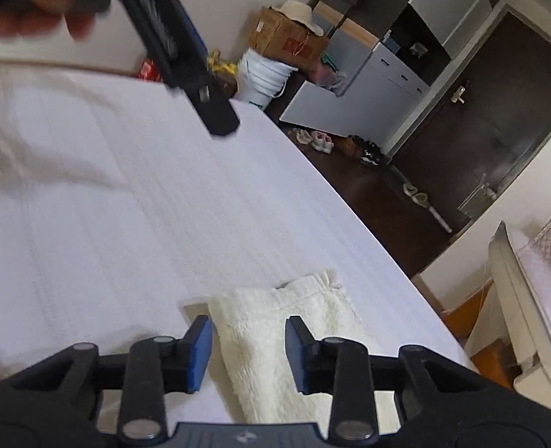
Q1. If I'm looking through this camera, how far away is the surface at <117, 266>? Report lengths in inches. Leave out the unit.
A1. 7.7

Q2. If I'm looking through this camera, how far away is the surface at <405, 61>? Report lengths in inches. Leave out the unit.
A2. 114.5

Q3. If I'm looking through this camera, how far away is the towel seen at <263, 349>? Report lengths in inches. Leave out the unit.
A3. 8.1

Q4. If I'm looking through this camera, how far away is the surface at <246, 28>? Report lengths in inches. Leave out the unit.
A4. 74.4

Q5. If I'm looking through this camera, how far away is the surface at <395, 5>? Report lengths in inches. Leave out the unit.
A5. 79.1

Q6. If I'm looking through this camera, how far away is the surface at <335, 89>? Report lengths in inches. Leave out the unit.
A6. 89.7

